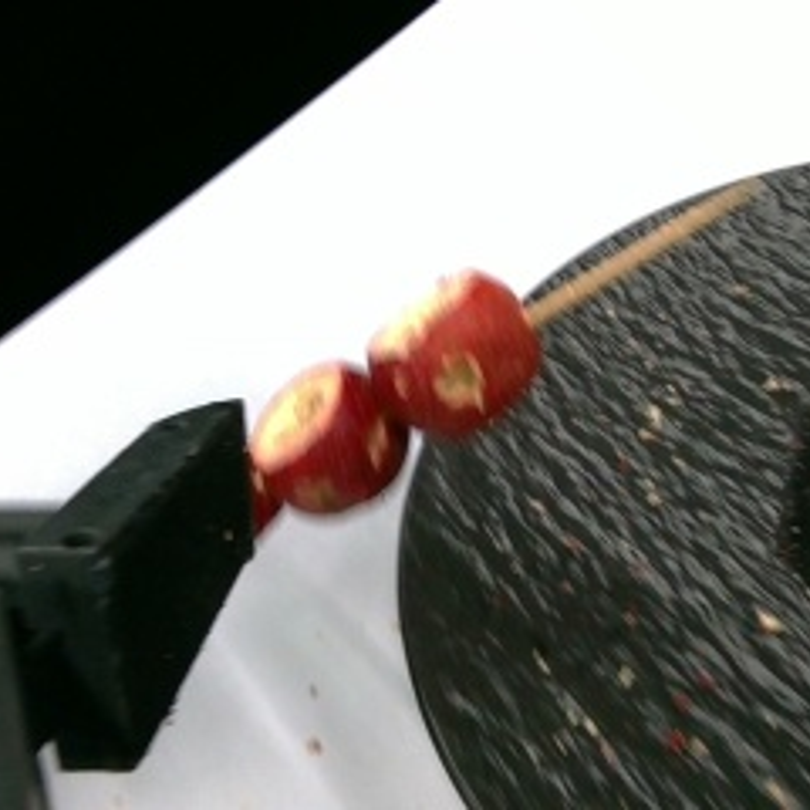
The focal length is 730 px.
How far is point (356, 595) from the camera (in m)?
0.209
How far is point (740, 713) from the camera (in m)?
0.140
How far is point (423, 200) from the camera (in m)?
0.341
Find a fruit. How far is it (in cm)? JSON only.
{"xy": [457, 356], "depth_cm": 12.7}
